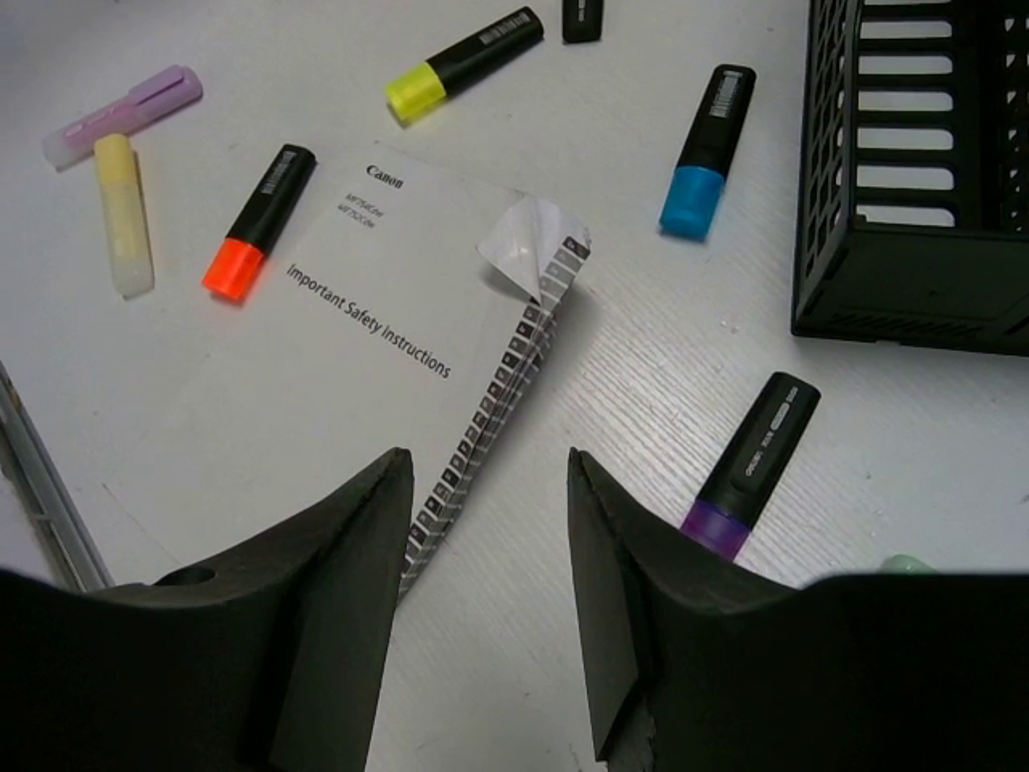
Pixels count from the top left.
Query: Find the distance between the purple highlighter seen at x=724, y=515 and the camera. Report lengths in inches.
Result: 10.9
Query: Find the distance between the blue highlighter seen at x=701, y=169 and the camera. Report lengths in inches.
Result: 12.9
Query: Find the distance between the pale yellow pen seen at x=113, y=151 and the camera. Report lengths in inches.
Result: 16.3
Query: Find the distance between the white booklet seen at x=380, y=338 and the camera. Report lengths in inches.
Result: 13.4
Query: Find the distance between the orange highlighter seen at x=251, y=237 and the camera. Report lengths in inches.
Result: 14.7
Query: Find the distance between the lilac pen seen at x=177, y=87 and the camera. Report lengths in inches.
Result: 16.8
